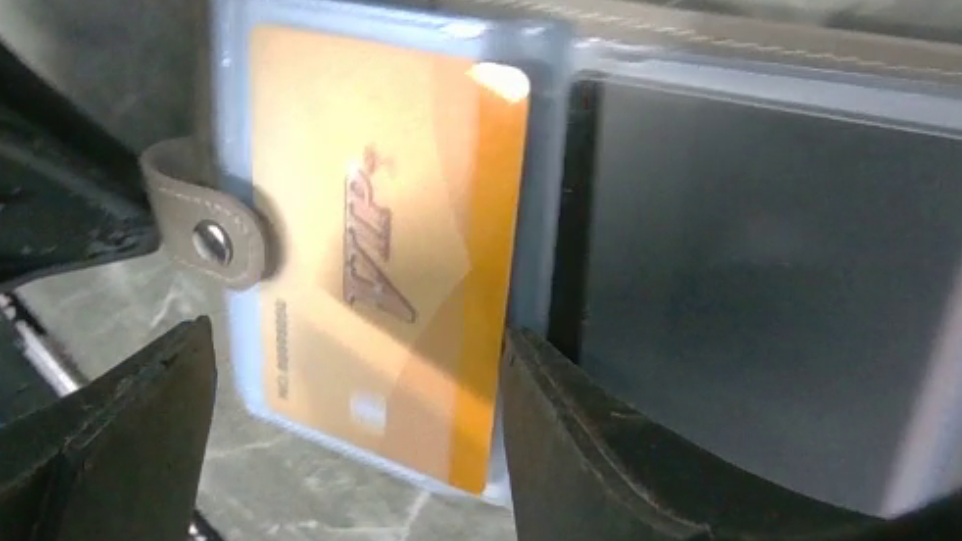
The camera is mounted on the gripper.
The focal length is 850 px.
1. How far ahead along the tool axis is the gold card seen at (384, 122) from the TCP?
Approx. 2.7 cm.
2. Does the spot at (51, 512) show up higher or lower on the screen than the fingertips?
Lower.
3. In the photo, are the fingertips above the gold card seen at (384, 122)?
No.
